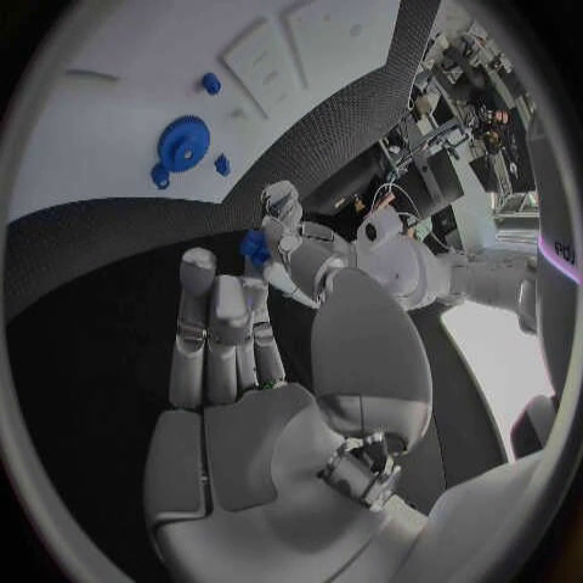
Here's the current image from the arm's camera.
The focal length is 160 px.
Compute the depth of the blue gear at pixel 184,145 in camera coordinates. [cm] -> 12.2 cm
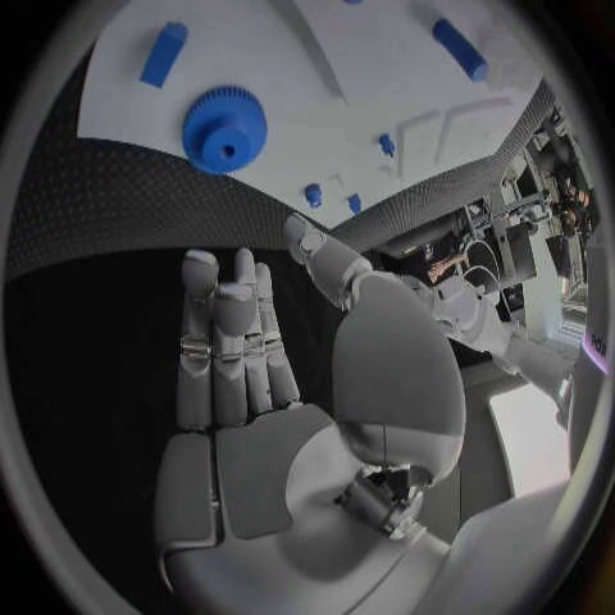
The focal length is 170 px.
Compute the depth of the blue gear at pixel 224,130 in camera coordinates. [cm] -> 7.7 cm
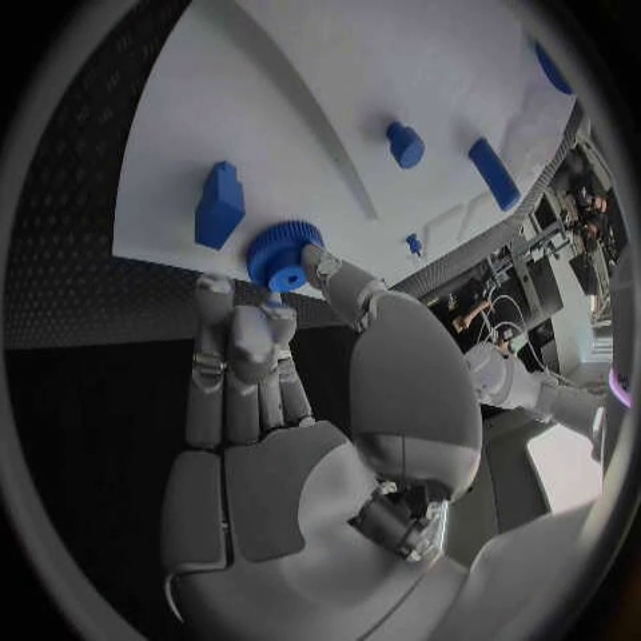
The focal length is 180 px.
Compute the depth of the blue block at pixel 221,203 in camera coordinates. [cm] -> 5.3 cm
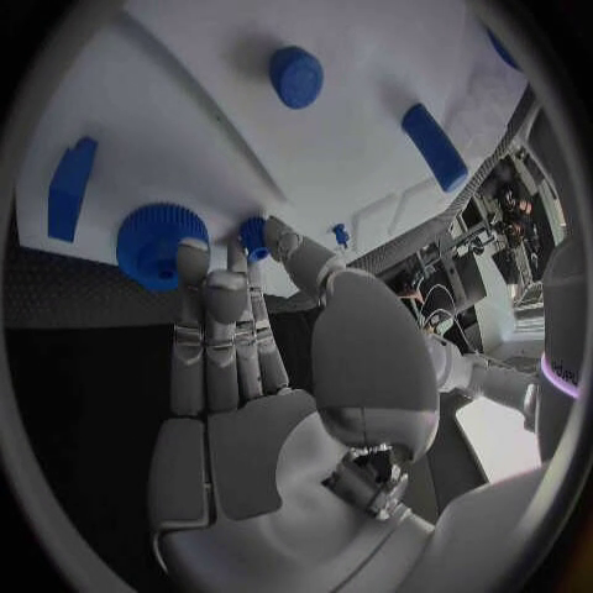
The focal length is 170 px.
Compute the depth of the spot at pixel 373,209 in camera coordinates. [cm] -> 15.1 cm
